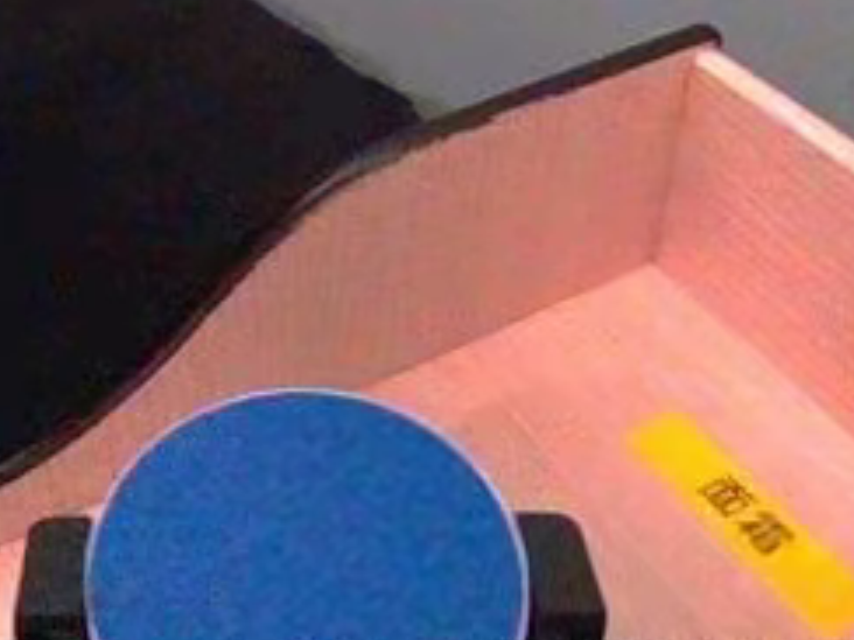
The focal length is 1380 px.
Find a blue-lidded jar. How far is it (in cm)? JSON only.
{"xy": [306, 589], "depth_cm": 14.3}
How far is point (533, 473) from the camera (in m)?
0.250
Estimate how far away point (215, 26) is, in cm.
53.1
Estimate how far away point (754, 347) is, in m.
0.271
